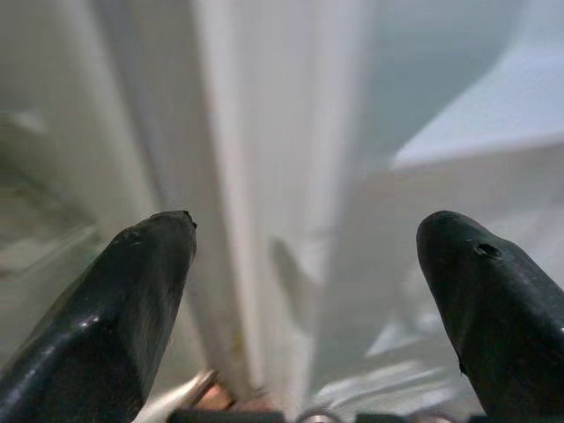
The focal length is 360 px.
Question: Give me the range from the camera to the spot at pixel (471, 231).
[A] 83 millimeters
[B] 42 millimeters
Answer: A

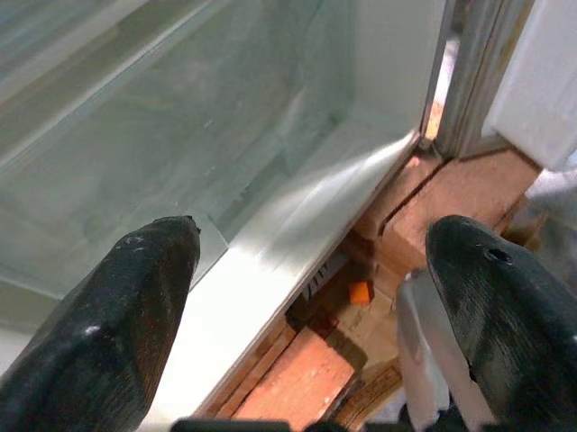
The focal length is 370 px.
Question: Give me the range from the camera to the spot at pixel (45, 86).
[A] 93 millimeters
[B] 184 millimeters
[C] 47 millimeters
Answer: B

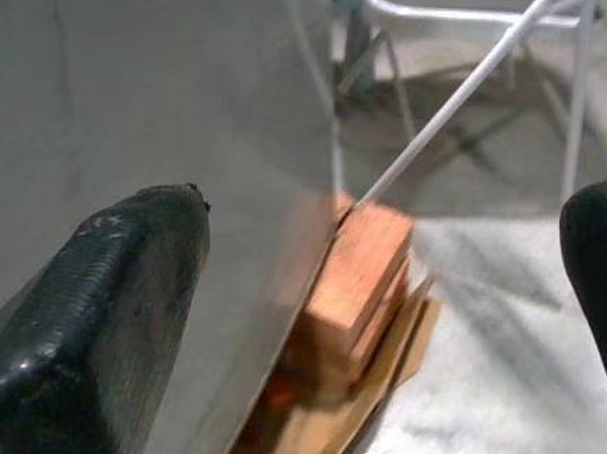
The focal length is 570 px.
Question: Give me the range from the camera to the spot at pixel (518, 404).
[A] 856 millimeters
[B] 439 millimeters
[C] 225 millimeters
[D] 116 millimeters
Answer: A

